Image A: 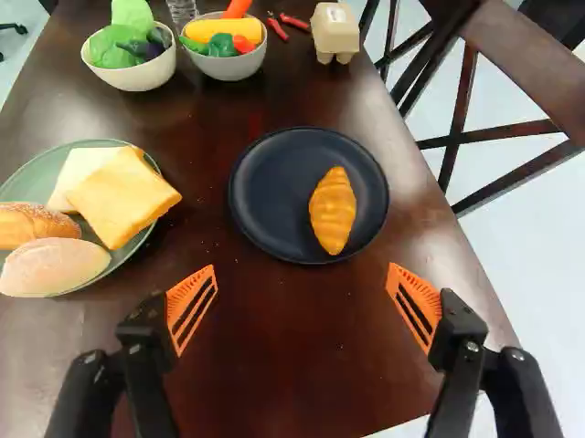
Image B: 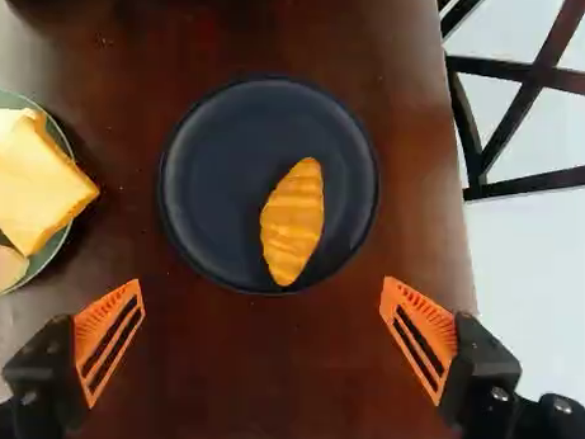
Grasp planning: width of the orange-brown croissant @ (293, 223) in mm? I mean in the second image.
My estimate is 69 millimetres.
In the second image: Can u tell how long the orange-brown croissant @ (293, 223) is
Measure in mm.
I'd guess 129 millimetres.
